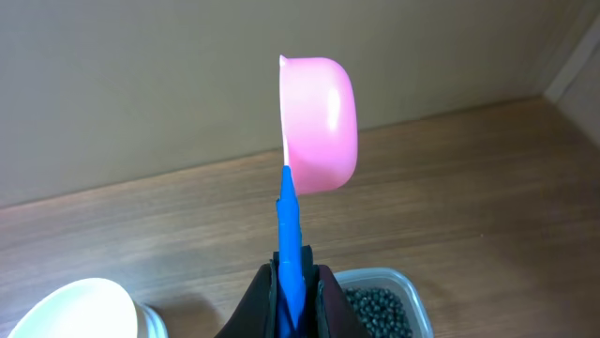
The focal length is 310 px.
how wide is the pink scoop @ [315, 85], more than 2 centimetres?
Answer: yes
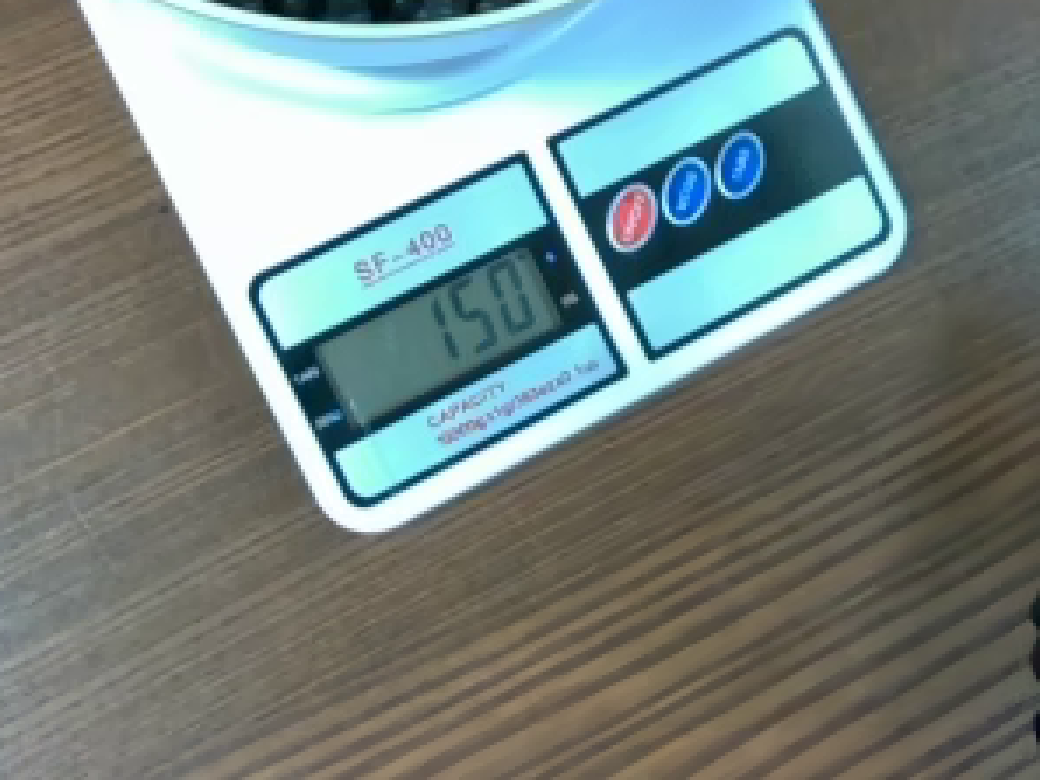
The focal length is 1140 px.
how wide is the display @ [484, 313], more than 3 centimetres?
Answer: no
